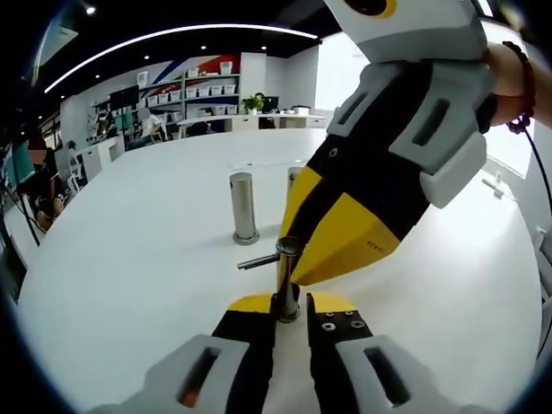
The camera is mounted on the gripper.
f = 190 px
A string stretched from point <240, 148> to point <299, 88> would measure 4.885 metres.
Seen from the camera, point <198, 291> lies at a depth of 0.130 metres.
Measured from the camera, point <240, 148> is 0.541 metres away.
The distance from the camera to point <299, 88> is 4.343 metres.
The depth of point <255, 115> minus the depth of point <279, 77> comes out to -2.065 metres.
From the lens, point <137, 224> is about 0.201 metres away.
